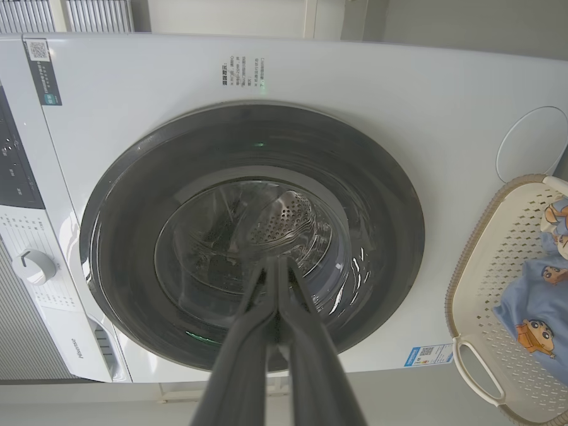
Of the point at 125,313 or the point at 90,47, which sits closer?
the point at 90,47

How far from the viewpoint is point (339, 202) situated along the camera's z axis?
1.405ft

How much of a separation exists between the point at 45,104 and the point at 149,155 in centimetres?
13.1

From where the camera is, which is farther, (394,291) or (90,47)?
(394,291)

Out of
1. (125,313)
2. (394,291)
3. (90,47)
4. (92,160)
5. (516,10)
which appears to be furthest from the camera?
(516,10)

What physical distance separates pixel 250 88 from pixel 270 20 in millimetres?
1002

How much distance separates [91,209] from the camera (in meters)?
0.36

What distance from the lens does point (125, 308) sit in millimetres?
434

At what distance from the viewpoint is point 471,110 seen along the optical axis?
408 mm

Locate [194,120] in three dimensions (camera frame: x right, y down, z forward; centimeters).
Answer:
(-9.3, -9.6, 32.6)

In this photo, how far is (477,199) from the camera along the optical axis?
0.47 meters

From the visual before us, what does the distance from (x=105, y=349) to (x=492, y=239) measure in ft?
2.22

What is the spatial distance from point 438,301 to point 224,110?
0.50 metres

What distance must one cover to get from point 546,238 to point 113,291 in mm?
611

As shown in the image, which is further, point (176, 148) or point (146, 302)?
point (146, 302)

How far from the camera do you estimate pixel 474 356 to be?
473mm

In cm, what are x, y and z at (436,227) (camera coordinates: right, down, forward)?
(23.2, 2.3, 48.6)

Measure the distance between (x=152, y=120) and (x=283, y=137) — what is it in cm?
15.4

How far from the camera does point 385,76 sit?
376mm

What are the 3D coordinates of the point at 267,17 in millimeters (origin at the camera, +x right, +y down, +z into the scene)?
(-64, -710, 1185)

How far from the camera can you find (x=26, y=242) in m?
0.41

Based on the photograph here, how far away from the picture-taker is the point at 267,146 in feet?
1.19

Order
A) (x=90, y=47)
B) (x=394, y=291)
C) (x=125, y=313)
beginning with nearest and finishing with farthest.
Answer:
(x=90, y=47), (x=125, y=313), (x=394, y=291)
